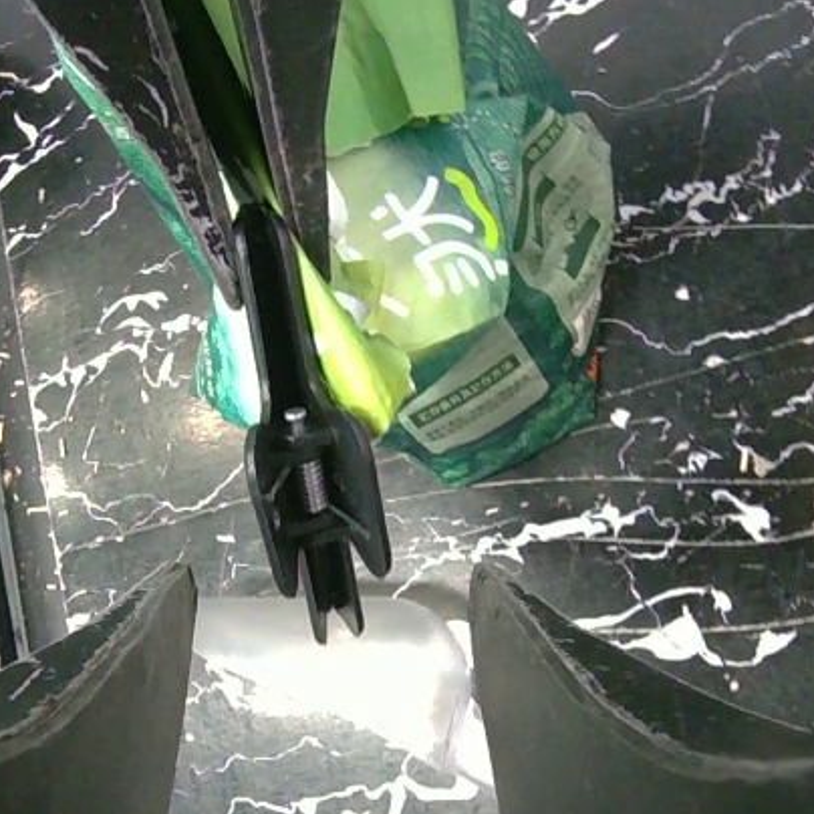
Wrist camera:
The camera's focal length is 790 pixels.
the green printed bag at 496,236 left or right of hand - right
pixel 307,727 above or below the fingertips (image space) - below
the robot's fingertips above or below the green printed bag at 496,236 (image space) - below
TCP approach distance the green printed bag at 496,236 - 9 centimetres
